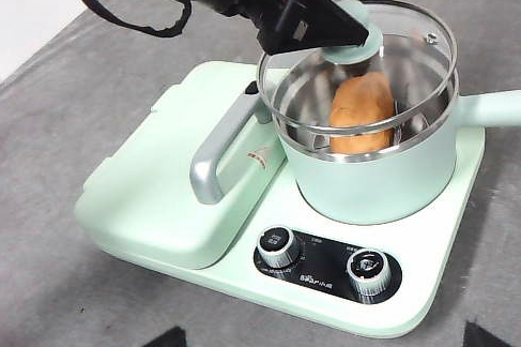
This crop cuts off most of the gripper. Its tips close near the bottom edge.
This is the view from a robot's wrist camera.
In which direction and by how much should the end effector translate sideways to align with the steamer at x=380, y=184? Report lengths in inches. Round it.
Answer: 2 inches right
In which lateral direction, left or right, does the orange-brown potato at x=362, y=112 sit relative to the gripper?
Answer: right
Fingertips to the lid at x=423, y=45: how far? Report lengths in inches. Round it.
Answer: 14 inches
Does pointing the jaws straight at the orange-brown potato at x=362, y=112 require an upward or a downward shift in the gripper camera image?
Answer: up
